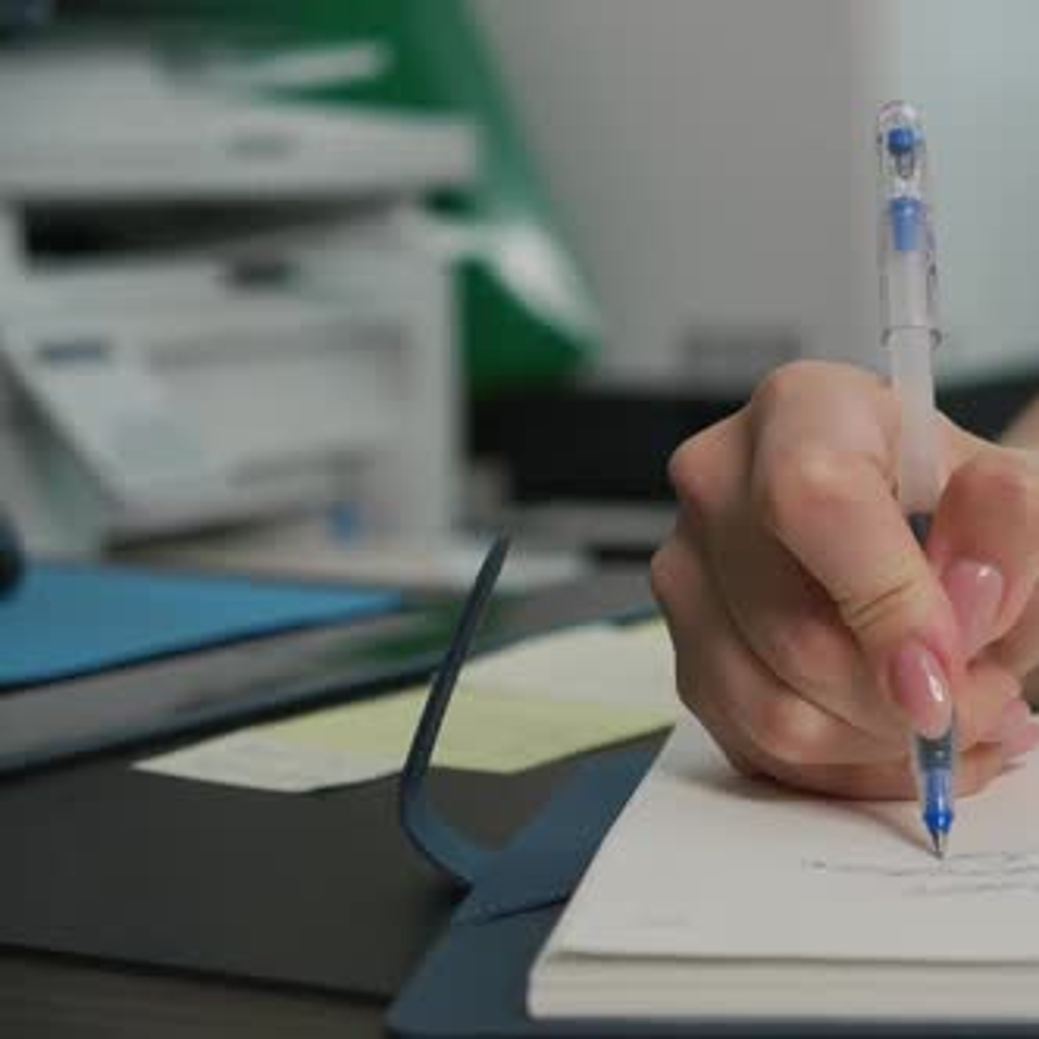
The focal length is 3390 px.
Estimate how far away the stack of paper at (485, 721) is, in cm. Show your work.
Edges: (163, 775), (661, 619)
Physical span: about 11.5 cm
Span in pixels = sqrt((661 - 163)^2 + (775 - 619)^2) = 522 px
Depth = focal length * physical span / span in pixels = 3390 * 11.5 / 522 = 74.7 cm
